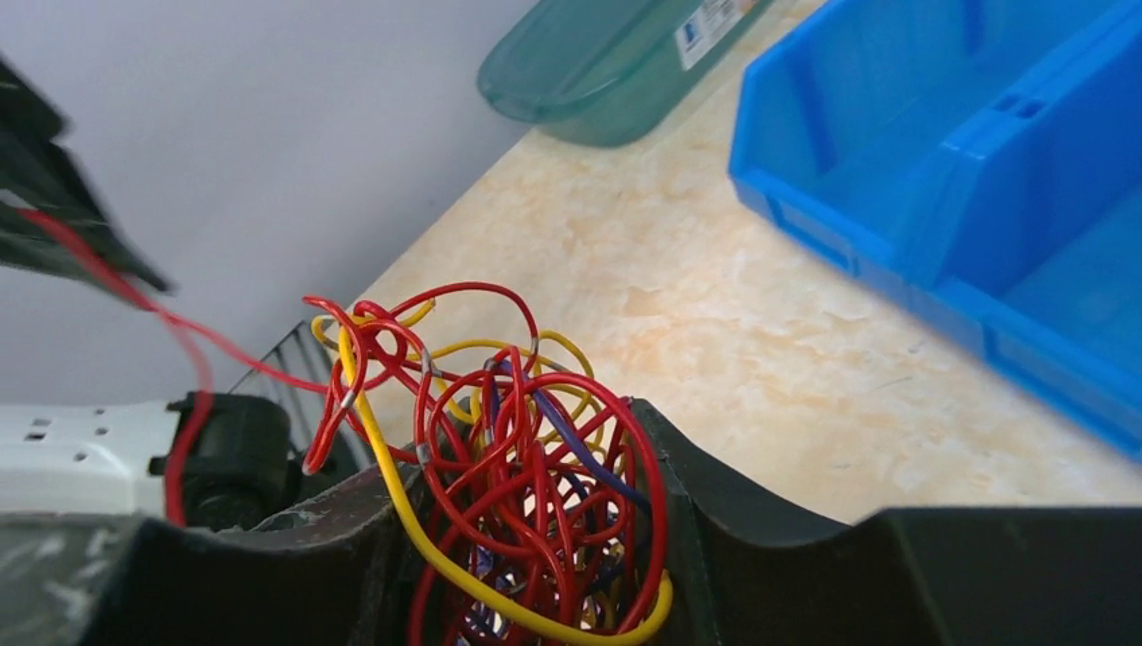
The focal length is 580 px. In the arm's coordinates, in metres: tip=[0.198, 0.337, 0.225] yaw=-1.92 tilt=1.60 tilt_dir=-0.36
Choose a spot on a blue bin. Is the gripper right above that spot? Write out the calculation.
Blue bin: pixel (937, 154)
Going straight down, the gripper lands at: (762, 619)
Error right in the image ≈ 0.142 m
Error up in the image ≈ 0.146 m
Image right, in the arm's axes = (cos(yaw), sin(yaw)) = (cos(-1.92), sin(-1.92)) = (-0.342, -0.940)
Image up, in the arm's axes = (-sin(yaw), cos(yaw)) = (0.940, -0.342)
Move = error right × image right + error up × image up = 0.142 × (-0.342, -0.940) + 0.146 × (0.940, -0.342) = (0.089, -0.183) m
New position = tip + move = (0.198, 0.337) + (0.089, -0.183) = (0.287, 0.154) m
Length of the move = √(0.089² + (-0.183)²) = 0.203 m
Lined up (within 0.02 m)? 0.203 ≥ 0.02, so no
